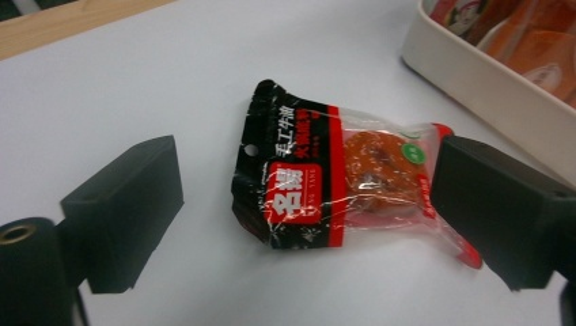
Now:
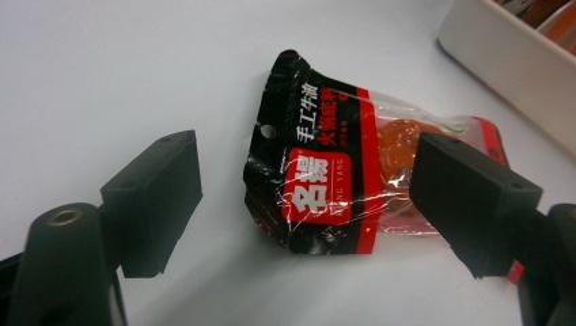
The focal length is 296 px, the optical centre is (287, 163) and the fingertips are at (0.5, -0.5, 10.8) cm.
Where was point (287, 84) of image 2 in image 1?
[266, 109]
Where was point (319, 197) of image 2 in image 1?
[295, 202]
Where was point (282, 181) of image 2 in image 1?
[263, 190]
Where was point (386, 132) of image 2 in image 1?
[351, 143]
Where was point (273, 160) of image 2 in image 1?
[256, 174]
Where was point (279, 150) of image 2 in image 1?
[260, 165]
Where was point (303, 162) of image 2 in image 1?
[281, 173]
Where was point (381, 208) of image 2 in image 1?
[346, 208]
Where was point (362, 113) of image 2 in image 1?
[330, 128]
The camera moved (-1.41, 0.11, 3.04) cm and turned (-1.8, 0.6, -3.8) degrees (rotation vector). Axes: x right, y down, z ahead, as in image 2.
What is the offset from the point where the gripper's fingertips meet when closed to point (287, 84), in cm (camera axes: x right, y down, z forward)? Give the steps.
In image 1: (266, 109)
Lens distortion: small
With the camera's turn undone = (266, 109) rotated by (1.8, -0.6, 3.8) degrees = (267, 98)
Parallax in x = 267 - 287 = -20 px
Pixels from centre = 267 - 287 = -20 px
Depth = (focal length · move right - pixels from centre · move ahead) / parallax = (296 · (-1.41) - (-20) · 3.04) / (-20) = (-417.36 - (-60.8)) / (-20) = -356.56 / (-20) = 17.8 cm
Right of the camera = (x - centre x) · depth / focal length = (287 - 287) · 17.8 / 296 = 0.0 cm
Down from the camera = (y - centre y) · depth / focal length = (84 - 163) · 17.8 / 296 = -4.8 cm
From the fingertips = (right, down, depth) - fingertips = (0.0, -4.8, 17.8) - (0.5, -0.5, 10.8) = (-0.5, -4.3, 7.0) cm
Between the fingers? no
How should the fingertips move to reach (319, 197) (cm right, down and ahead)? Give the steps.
In image 1: (295, 202)
Lens distortion: small
With the camera's turn undone = (295, 202) rotated by (1.8, -0.6, 3.8) degrees = (290, 193)
Parallax in x = 290 - 319 = -29 px
Pixels from centre = 290 - 287 = 3 px
Depth = (focal length · move right - pixels from centre · move ahead) / parallax = (296 · (-1.41) - 3 · 3.04) / (-29) = (-417.36 - 9.12) / (-29) = -426.48 / (-29) = 14.7 cm
Right of the camera = (x - centre x) · depth / focal length = (319 - 287) · 14.7 / 296 = 1.6 cm
Down from the camera = (y - centre y) · depth / focal length = (197 - 163) · 14.7 / 296 = 1.7 cm
From the fingertips = (right, down, depth) - fingertips = (1.6, 1.7, 14.7) - (0.5, -0.5, 10.8) = (1.1, 2.2, 3.9) cm
Between the fingers? no
